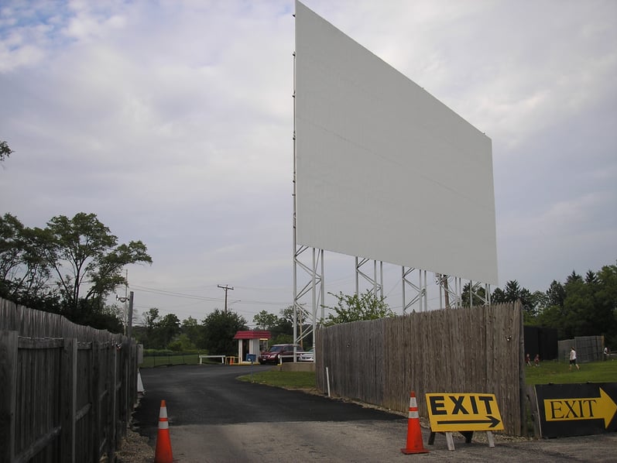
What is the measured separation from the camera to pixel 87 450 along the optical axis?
7380 millimetres

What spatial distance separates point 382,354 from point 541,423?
252 inches

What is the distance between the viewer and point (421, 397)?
14.6 meters

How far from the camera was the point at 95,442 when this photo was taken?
26.0 feet

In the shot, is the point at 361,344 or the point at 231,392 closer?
the point at 361,344

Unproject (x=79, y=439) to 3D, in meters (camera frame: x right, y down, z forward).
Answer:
(-2.47, 2.24, 6.80)

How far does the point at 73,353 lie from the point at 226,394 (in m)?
15.9

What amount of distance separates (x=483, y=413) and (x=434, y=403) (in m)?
0.94

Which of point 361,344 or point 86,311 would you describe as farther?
point 86,311

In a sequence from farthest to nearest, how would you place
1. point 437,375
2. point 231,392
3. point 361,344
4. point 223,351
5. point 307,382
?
1. point 223,351
2. point 307,382
3. point 231,392
4. point 361,344
5. point 437,375

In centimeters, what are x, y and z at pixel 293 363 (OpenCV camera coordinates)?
(-84, 715, 3419)

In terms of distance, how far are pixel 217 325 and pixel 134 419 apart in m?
54.8

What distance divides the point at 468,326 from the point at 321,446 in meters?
4.14

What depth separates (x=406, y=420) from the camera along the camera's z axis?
556 inches

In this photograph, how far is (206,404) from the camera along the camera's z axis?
17.9m

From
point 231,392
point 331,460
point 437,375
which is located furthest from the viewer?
point 231,392

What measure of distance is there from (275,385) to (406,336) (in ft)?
39.8

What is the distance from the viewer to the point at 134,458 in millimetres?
9900

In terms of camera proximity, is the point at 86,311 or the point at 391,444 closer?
the point at 391,444

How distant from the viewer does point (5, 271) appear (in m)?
50.3

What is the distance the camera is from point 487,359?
1218cm

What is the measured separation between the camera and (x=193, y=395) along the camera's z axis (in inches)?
836

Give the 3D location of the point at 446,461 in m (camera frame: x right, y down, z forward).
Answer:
(1.98, 3.30, 9.08)
